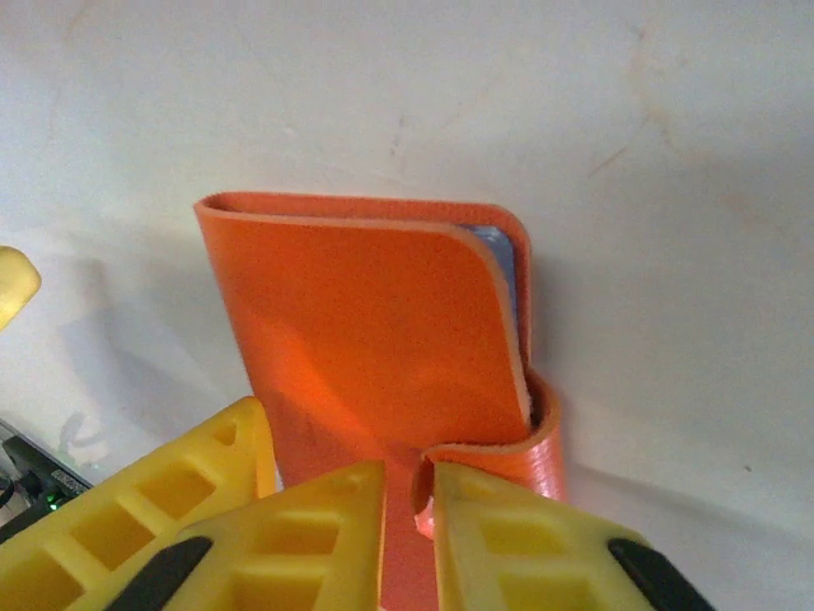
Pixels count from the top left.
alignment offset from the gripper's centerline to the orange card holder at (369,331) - 8 millimetres left, 26 millimetres up.
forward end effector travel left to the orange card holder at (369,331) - 13 millimetres.
